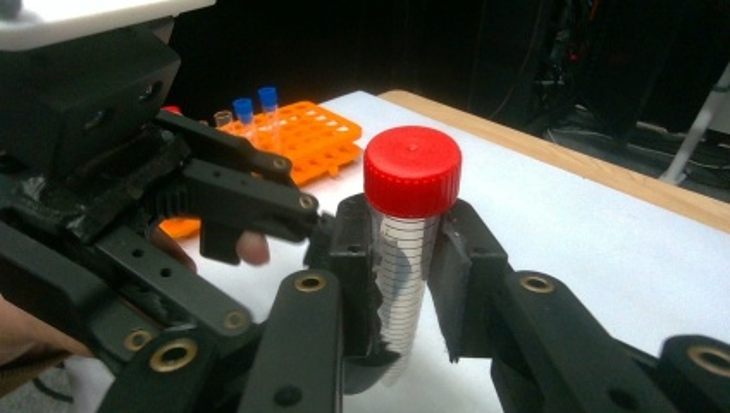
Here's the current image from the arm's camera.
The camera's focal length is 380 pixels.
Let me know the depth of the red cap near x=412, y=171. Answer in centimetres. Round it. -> 8 centimetres
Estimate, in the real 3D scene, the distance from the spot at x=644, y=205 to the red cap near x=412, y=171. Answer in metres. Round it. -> 0.42 metres
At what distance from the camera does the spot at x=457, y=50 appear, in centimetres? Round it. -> 151 centimetres
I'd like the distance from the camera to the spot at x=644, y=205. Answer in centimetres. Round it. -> 39 centimetres
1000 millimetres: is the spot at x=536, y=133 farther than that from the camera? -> yes
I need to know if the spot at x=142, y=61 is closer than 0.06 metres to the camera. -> no
